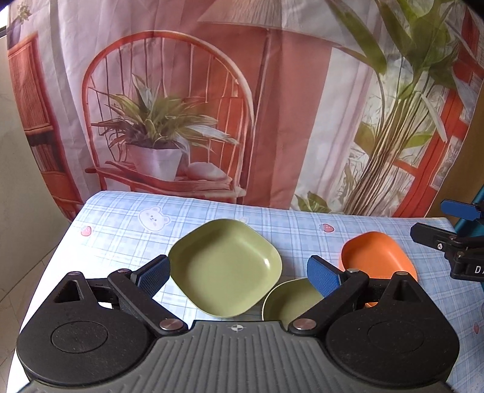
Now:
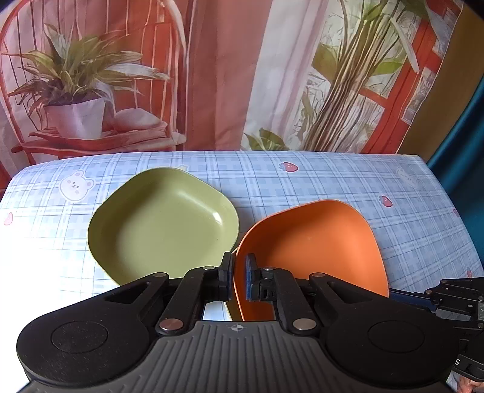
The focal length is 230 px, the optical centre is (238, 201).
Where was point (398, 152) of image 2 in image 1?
[426, 215]
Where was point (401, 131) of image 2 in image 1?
[430, 196]
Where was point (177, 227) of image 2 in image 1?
[235, 265]
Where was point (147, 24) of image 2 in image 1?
[223, 96]
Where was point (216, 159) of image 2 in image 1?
[270, 215]
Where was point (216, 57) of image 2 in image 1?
[277, 130]
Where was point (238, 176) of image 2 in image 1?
[285, 232]
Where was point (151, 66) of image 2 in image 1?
[224, 131]
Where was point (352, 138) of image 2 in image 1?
[386, 203]
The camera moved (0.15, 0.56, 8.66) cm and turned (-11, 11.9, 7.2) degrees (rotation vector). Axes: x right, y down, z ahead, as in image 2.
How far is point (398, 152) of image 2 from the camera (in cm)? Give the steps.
Match in image 1: (426, 215)
Lens distortion: too large to triangulate
Estimated depth ≈ 44.4 cm
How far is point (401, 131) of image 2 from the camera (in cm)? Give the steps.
Match in image 1: (430, 196)
Lens distortion: too large to triangulate
Estimated depth ≈ 39.8 cm
